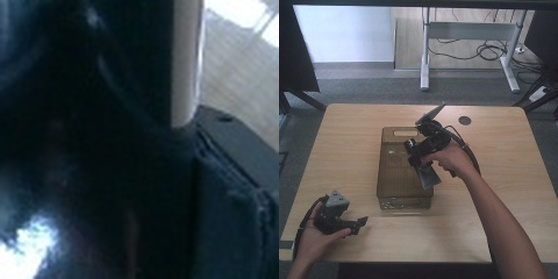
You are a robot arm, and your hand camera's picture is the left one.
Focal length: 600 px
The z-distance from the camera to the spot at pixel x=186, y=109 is 8.7 centimetres.
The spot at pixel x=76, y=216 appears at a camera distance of 7.9 centimetres.
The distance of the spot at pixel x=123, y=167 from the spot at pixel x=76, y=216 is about 0.9 centimetres.
